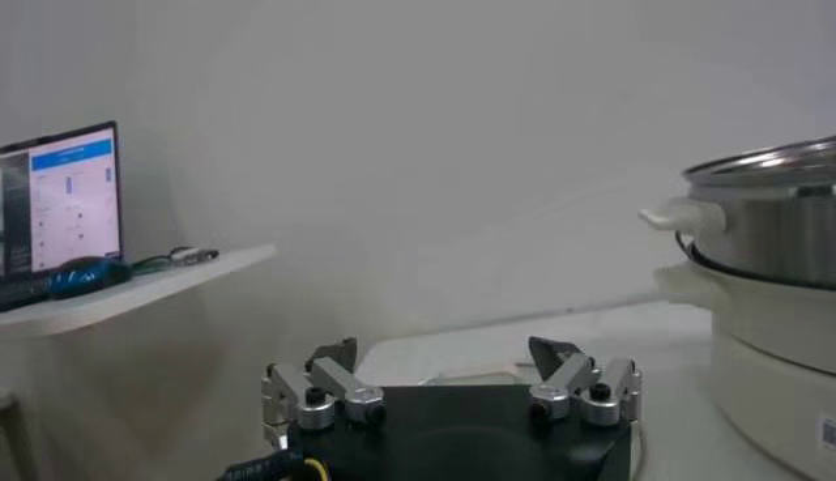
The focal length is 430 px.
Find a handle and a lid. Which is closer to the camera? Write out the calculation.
Handle: at (695, 217), depth: about 31.0 cm
Lid: at (811, 169), depth: about 23.9 cm
Compare the depths: 23.9 < 31.0
Closer to the camera: lid
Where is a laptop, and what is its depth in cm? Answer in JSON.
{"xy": [59, 169], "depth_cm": 73.5}
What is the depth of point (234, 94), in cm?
76.2
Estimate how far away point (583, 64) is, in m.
0.654
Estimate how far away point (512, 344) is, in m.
0.639
